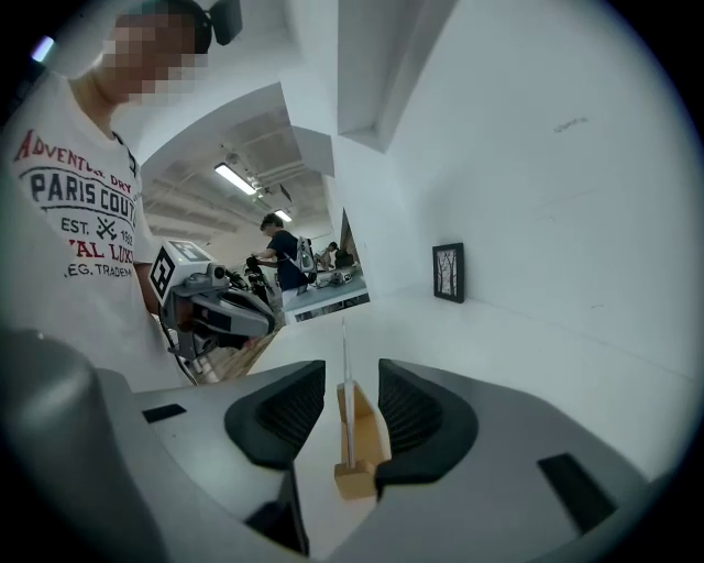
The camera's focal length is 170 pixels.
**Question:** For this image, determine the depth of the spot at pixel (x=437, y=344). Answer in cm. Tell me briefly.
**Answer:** The spot at pixel (x=437, y=344) sits about 28.1cm away.

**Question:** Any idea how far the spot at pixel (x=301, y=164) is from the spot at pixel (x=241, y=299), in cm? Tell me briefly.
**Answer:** I'd say 314.6cm.

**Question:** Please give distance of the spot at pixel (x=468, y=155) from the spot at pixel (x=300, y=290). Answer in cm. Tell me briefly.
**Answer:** Straight line: 156.9cm.

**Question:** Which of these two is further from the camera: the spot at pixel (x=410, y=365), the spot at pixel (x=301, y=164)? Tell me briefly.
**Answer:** The farther one is the spot at pixel (x=301, y=164).

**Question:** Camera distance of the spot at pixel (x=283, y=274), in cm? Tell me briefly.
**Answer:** It's about 154.1cm away.

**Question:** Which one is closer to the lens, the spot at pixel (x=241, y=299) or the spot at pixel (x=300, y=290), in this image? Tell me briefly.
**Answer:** The spot at pixel (x=241, y=299) is closer to the camera.

